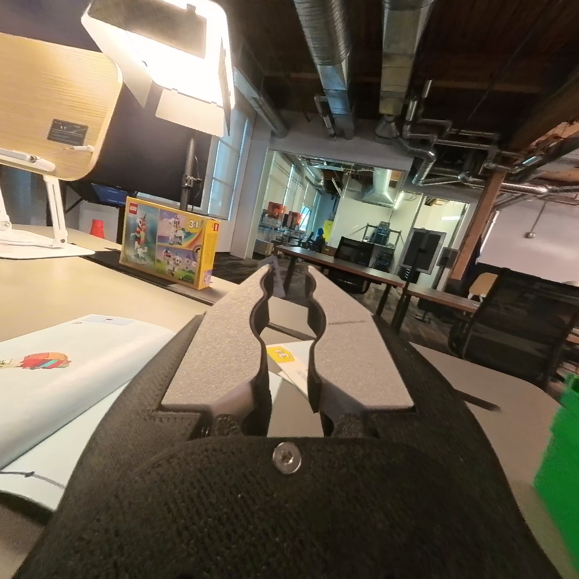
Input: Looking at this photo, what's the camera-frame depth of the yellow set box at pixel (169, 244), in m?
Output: It's roughly 0.484 metres from the lens.
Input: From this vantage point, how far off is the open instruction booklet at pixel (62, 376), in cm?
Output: 18.0 centimetres, roughly.
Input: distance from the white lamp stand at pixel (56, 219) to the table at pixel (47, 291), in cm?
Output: Estimated: 24.3 centimetres.
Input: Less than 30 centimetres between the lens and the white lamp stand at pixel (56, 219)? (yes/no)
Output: No.
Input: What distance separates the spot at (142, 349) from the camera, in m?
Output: The spot at (142, 349) sits about 0.240 metres away.
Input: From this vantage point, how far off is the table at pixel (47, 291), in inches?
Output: Maybe 13.1 inches.
